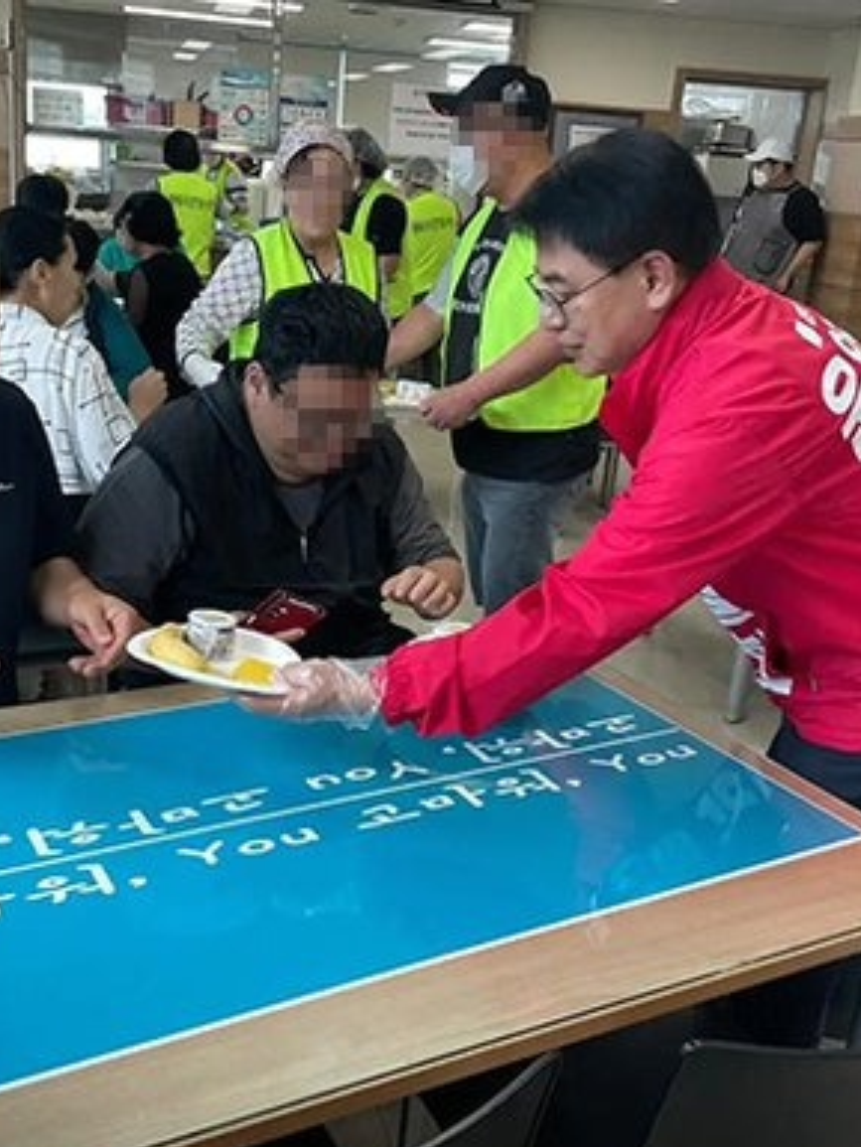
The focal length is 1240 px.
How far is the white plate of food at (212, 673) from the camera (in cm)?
147.9
